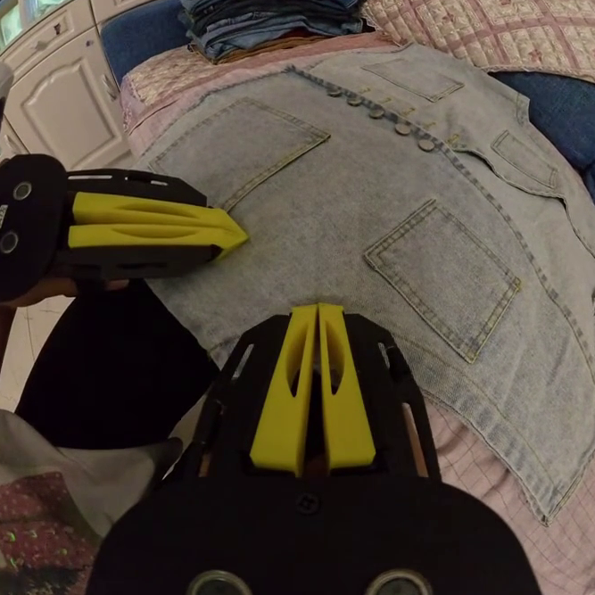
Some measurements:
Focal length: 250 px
Work out how far the spot at (469, 402) is from the camera's viewpoint. (Unit: m) Answer in JSON. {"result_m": 0.281}
Work out how far the spot at (532, 244) is from the camera's viewpoint. (Unit: m) Answer in JSON. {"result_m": 0.389}
Work out how far the spot at (489, 454) is from the camera's viewpoint. (Unit: m) Answer in JSON. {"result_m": 0.268}
Work out how far the spot at (210, 251) is from the camera's viewpoint. (Unit: m) Answer in JSON. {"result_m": 0.363}
Work out how far the spot at (180, 213) is from the camera's viewpoint. (Unit: m) Answer in JSON. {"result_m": 0.338}
Work out how far the spot at (308, 222) is from the camera's viewpoint. (Unit: m) Answer in JSON. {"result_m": 0.411}
What's the range from the camera to the spot at (434, 117) in m? Answer in JSON. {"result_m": 0.551}
Straight-line distance, the spot at (180, 213) to the spot at (210, 251) in m? Answer in JSON. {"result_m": 0.071}
